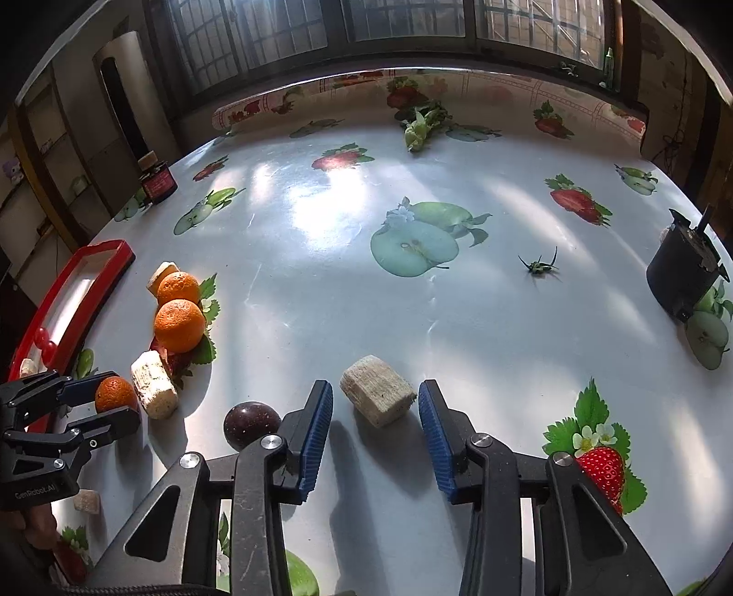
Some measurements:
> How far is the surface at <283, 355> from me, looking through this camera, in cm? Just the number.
15.0
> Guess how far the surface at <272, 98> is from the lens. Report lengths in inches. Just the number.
15.3
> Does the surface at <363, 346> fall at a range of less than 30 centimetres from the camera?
yes
